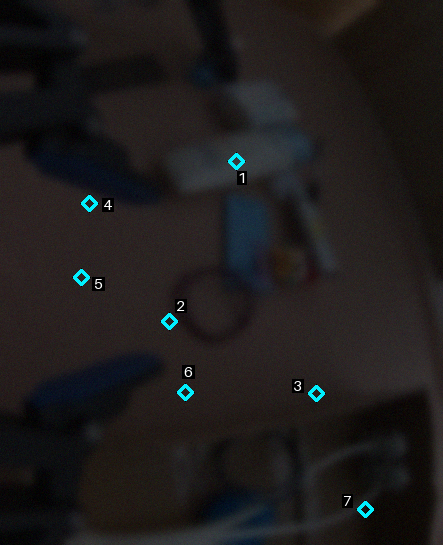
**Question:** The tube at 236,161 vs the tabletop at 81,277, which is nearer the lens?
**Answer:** the tabletop

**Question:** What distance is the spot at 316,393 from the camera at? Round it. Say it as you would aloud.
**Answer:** twenty-two centimetres

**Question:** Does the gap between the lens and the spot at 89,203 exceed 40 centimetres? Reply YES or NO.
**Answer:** NO

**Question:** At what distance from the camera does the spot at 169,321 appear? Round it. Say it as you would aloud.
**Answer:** twenty centimetres

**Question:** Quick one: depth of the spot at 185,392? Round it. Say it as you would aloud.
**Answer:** nineteen centimetres

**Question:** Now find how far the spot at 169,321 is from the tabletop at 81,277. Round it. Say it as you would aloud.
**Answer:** six centimetres

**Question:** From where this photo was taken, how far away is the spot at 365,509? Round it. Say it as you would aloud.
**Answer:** twenty centimetres

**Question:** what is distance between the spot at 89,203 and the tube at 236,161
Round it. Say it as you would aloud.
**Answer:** eleven centimetres

